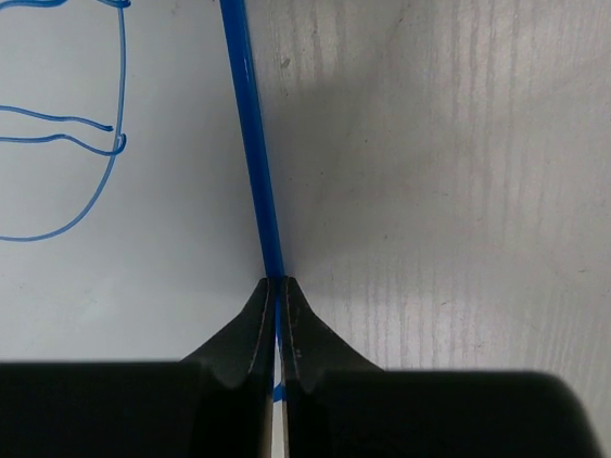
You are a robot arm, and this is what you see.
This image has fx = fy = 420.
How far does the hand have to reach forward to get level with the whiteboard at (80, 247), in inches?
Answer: roughly 0.8 in
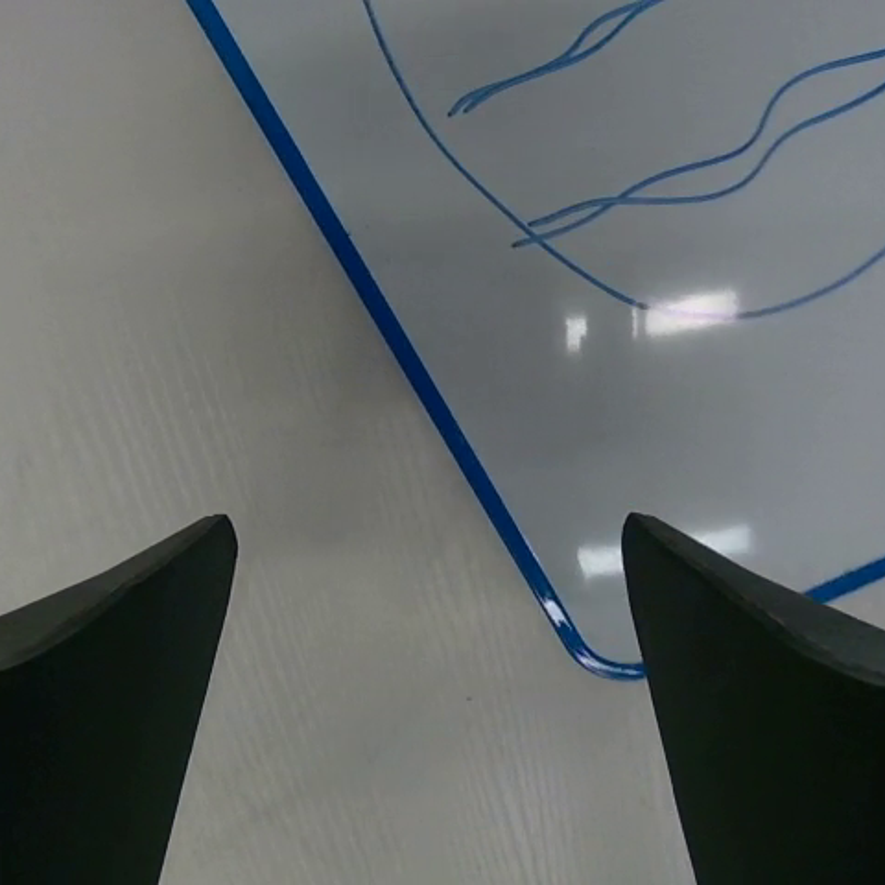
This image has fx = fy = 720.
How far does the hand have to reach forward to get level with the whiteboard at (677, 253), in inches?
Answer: roughly 3.3 in
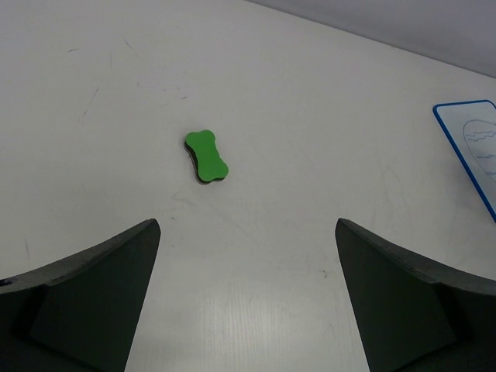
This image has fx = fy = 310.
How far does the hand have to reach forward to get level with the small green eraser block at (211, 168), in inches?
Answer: roughly 7.5 in
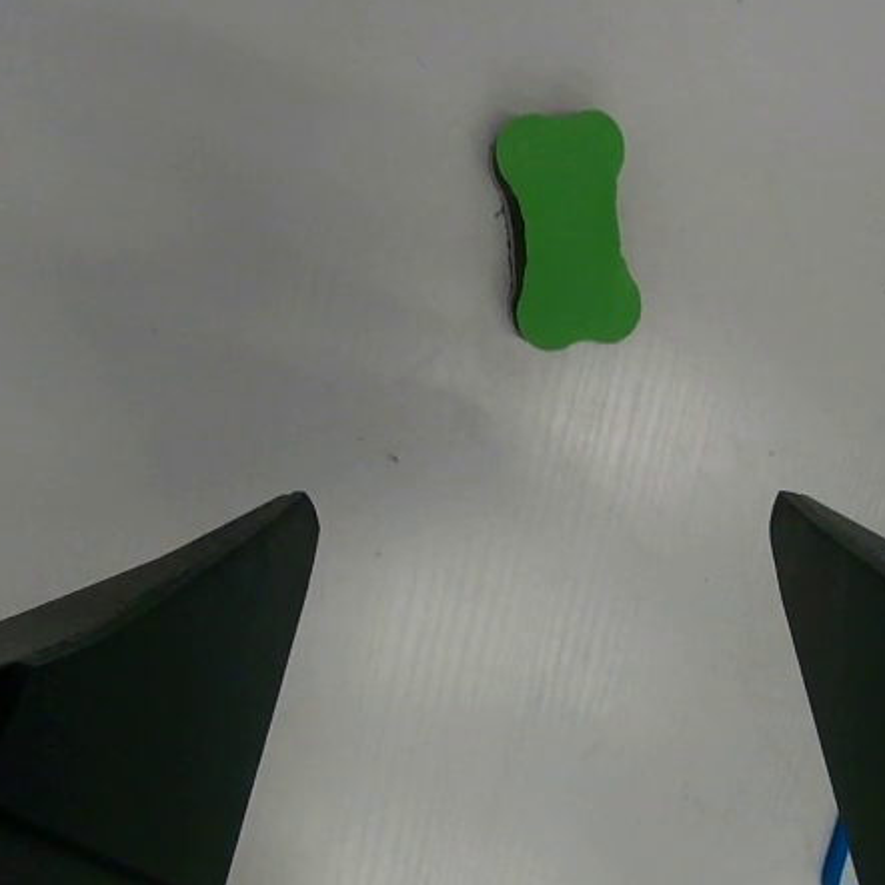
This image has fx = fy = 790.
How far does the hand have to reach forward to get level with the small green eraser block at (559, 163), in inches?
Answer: roughly 5.3 in
